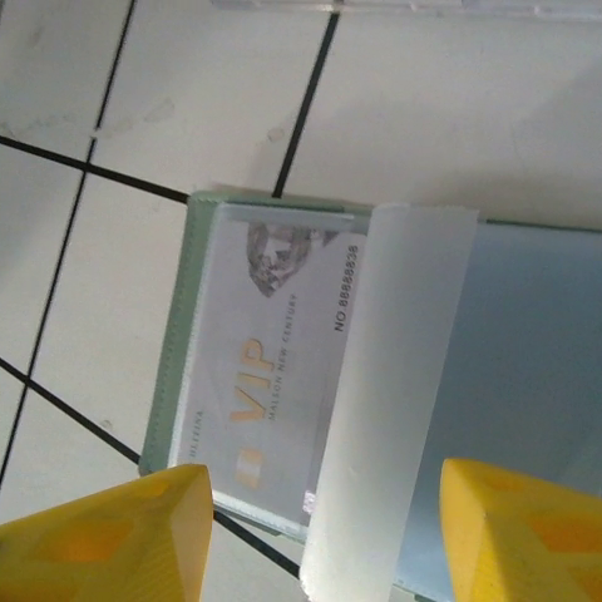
The side offset from the fingertips to the VIP credit card located at (282, 266) works out to 1.1 centimeters left.
